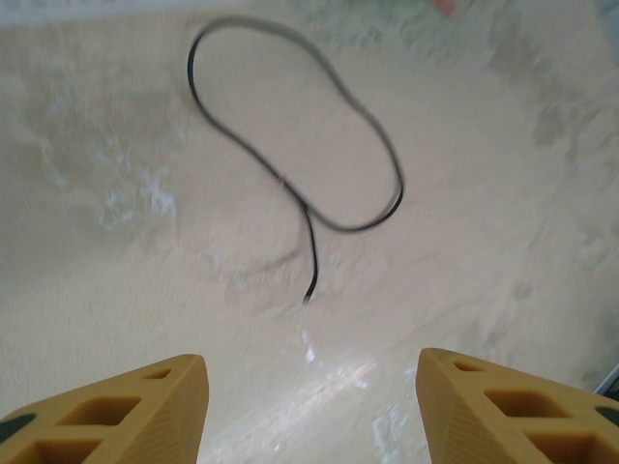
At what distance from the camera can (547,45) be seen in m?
0.41

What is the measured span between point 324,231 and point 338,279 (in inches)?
1.35

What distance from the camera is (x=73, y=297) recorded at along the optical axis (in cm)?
19.3

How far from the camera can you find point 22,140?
19.3 cm

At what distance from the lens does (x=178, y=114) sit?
22.9 cm

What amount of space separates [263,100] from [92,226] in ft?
0.44

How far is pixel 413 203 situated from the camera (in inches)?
11.66

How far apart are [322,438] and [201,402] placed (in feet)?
0.58

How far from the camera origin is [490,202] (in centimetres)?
33.3

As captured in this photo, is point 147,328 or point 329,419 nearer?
point 147,328

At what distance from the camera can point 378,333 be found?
0.872 feet

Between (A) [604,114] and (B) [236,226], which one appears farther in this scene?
(A) [604,114]

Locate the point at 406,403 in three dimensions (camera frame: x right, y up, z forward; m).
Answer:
(0.072, -0.124, 0.267)

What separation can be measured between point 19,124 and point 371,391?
0.26 m

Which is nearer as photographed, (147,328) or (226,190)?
(147,328)

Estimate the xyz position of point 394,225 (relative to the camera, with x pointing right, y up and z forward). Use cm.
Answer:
(6.7, 0.3, 28.5)

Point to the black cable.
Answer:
(312, 242)

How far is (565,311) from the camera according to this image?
35.5 centimetres
